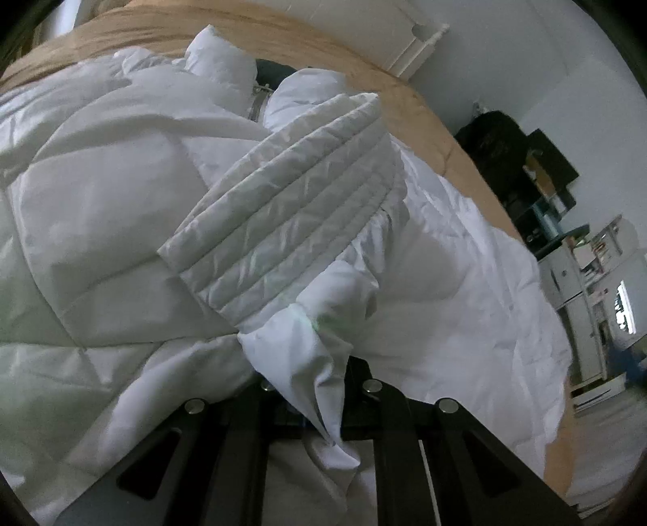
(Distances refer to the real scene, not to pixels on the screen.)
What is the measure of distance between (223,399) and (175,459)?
34 mm

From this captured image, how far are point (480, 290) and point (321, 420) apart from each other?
0.750ft

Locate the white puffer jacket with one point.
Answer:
[101,202]

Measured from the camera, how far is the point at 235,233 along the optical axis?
0.07m

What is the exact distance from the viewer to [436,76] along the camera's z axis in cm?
112.0

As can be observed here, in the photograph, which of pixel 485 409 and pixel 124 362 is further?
pixel 485 409

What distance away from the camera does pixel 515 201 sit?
120.3cm

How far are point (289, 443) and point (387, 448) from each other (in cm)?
4.1

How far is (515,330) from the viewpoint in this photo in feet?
0.75

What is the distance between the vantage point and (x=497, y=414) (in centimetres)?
15.7

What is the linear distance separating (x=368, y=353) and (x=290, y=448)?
0.08 meters

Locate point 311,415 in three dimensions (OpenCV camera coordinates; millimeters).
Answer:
(-2, 45, 70)

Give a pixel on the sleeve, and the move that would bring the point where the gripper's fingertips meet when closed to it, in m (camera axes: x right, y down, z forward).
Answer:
(307, 344), offset (-0.003, -0.015, -0.062)

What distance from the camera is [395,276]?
17.2 cm

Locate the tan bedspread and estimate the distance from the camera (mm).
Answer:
[425,121], 635 mm

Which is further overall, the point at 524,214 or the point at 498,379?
the point at 524,214

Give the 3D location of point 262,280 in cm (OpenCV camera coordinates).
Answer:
(-1.9, 0.2, 8.1)

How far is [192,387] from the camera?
0.07 m

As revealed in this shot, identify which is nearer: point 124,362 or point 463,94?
point 124,362

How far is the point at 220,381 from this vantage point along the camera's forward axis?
75mm
